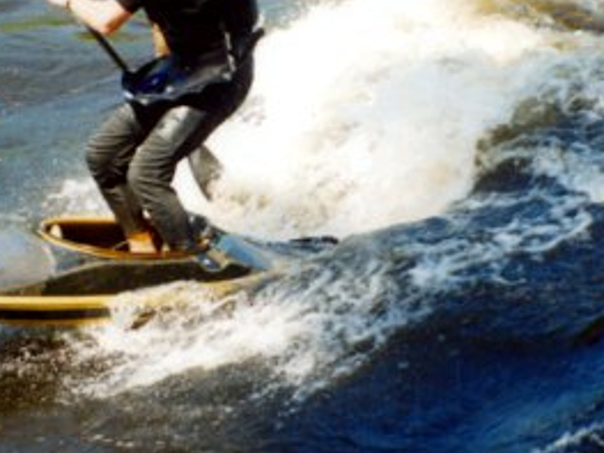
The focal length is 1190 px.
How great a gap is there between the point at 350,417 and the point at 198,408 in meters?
0.67

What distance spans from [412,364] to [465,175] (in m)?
2.44

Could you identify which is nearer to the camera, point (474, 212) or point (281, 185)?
point (474, 212)

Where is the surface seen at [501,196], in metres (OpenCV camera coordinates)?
(1.20, -0.18, 7.12)

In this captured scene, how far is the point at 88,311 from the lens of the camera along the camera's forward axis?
5.75 metres

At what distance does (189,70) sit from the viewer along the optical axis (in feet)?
18.1

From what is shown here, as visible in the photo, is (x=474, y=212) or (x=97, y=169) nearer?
(x=97, y=169)

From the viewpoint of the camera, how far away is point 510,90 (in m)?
8.57

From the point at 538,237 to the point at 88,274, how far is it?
2.41m

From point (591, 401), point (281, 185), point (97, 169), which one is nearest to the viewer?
point (591, 401)

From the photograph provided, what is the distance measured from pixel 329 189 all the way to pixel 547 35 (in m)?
2.83

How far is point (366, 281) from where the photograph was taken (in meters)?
6.05

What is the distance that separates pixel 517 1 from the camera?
10.9 metres

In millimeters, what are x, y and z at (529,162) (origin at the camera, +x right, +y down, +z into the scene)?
(1444, -407, 7484)

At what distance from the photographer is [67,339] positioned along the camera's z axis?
5.94 metres

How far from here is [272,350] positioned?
220 inches

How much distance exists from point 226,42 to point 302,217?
2.48 meters

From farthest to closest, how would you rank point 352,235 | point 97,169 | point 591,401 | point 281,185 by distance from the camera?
point 281,185 > point 352,235 > point 97,169 > point 591,401

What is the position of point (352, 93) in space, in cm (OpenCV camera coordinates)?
(40, -104, 925)

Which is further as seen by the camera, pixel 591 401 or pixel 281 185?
pixel 281 185

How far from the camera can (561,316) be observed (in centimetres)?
562

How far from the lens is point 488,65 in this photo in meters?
9.14

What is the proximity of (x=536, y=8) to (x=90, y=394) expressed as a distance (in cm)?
672
